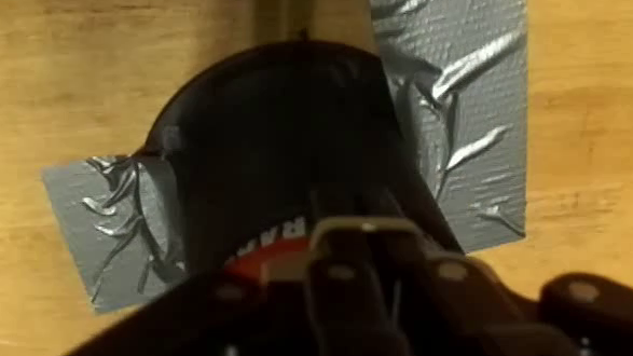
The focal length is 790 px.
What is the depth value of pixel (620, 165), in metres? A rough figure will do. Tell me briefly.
The distance from the camera to pixel (620, 165) is 0.30 m.
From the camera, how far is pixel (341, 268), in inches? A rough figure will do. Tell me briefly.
The distance between the lens and pixel (341, 268) is 5 in.
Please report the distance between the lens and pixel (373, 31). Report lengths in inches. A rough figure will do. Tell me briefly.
From the lens, pixel (373, 31) is about 10 in away.
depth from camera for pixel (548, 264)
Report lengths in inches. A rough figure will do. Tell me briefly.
Relative to the camera, pixel (548, 264) sits at a depth of 13 in.
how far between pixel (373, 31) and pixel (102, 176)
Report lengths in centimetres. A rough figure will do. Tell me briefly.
Measured point to point, pixel (373, 31) and pixel (102, 176) are 10 cm apart.
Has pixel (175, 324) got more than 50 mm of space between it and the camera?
yes
